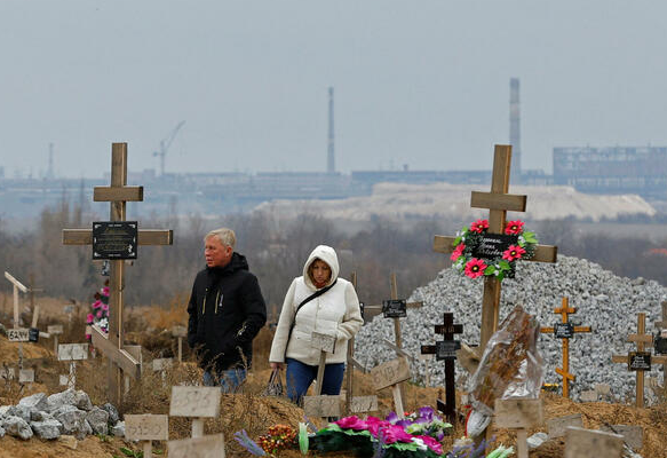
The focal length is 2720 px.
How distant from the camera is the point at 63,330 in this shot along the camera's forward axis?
136 feet

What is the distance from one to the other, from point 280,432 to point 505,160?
4.07 meters

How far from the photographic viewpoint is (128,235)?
20497 millimetres

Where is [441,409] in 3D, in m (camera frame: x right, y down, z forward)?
(0.83, 1.38, 20.92)

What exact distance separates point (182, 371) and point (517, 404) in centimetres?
1263

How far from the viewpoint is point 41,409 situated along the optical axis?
18.3 metres

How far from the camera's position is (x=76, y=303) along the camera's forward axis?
4998cm

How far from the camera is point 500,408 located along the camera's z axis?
12.6 metres

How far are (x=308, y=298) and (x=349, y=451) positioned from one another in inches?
119

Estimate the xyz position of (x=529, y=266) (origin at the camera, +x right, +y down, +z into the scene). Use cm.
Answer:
(407, 77, 5675)

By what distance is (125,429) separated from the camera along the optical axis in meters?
16.2

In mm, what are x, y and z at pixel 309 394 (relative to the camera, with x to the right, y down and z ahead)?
(-177, 1220, 20060)

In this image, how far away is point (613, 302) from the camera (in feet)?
172

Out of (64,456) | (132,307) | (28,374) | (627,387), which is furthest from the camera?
(132,307)

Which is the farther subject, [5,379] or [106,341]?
[5,379]

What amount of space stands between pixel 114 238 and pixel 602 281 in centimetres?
3539

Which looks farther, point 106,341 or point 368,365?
point 368,365

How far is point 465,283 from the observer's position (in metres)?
55.2

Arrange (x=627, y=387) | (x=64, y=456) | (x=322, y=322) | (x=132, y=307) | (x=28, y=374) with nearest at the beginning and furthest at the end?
(x=64, y=456) < (x=322, y=322) < (x=28, y=374) < (x=627, y=387) < (x=132, y=307)

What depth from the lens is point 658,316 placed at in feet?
167

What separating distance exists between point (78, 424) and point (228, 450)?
102cm

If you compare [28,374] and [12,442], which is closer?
[12,442]

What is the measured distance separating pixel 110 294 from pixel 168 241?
741mm
